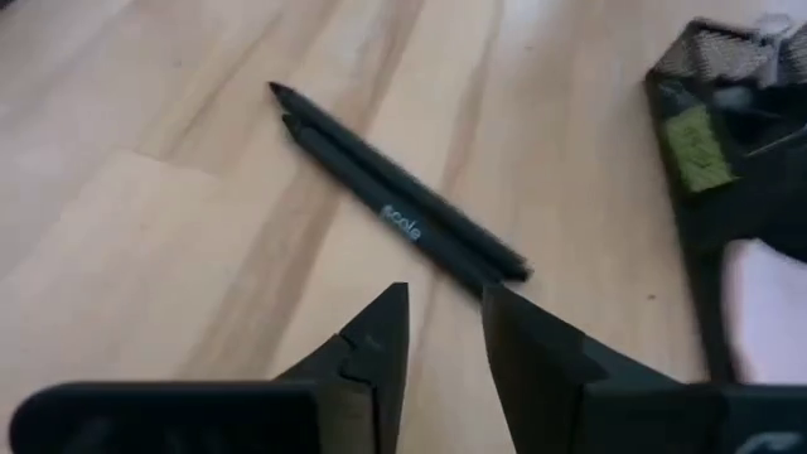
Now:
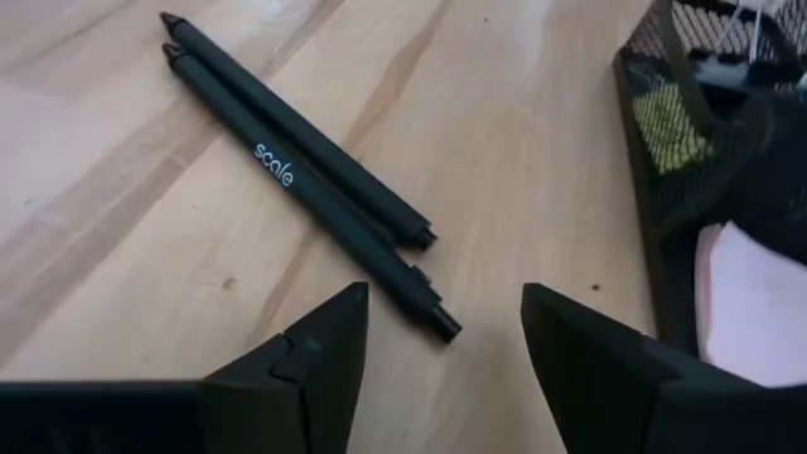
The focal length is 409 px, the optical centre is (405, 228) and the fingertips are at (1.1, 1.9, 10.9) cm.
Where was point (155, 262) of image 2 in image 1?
[330, 312]
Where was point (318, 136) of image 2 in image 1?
[426, 192]
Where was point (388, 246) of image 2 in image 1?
[497, 281]
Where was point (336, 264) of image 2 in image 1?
[460, 301]
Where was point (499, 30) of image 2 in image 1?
[542, 55]
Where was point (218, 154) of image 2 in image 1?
[347, 213]
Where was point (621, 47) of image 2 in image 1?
[650, 67]
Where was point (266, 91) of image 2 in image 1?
[374, 153]
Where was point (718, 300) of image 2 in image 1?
[745, 304]
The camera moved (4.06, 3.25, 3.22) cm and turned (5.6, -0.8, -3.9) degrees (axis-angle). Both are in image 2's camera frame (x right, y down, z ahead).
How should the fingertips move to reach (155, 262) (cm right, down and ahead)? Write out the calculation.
Same point in image 1: (330, 312)
Lens distortion: small
Without the rotation = (330, 312) rotated by (-5.6, 0.8, 3.9) degrees = (327, 349)
Parallax in x = 327 - 155 = 172 px
Pixels from centre = 327 - 405 = -78 px
Depth = (focal length * move right - pixels from centre * move ahead) / parallax = (409 * 4.06 - (-78) * 3.22) / 172 = (1660.54 - (-251.16)) / 172 = 1911.7 / 172 = 11.1 cm
Right of the camera = (x - centre x) * depth / focal length = (155 - 405) * 11.1 / 409 = -6.8 cm
Down from the camera = (y - centre y) * depth / focal length = (262 - 228) * 11.1 / 409 = 0.9 cm
From the fingertips = (right, down, depth) - fingertips = (-6.8, 0.9, 11.1) - (1.1, 1.9, 10.9) = (-7.9, -1.0, 0.2) cm
Would the fingertips close on that exact spot? no
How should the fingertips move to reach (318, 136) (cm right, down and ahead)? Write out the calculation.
Same point in image 1: (426, 192)
Lens distortion: small
Without the rotation = (426, 192) rotated by (-5.6, 0.8, 3.9) degrees = (433, 234)
Parallax in x = 433 - 318 = 115 px
Pixels from centre = 433 - 405 = 28 px
Depth = (focal length * move right - pixels from centre * move ahead) / parallax = (409 * 4.06 - 28 * 3.22) / 115 = (1660.54 - 90.16) / 115 = 1570.38 / 115 = 13.7 cm
Right of the camera = (x - centre x) * depth / focal length = (318 - 405) * 13.7 / 409 = -2.9 cm
Down from the camera = (y - centre y) * depth / focal length = (136 - 228) * 13.7 / 409 = -3.1 cm
From the fingertips = (right, down, depth) - fingertips = (-2.9, -3.1, 13.7) - (1.1, 1.9, 10.9) = (-4.0, -5.0, 2.8) cm
Would the fingertips close on that exact spot? no
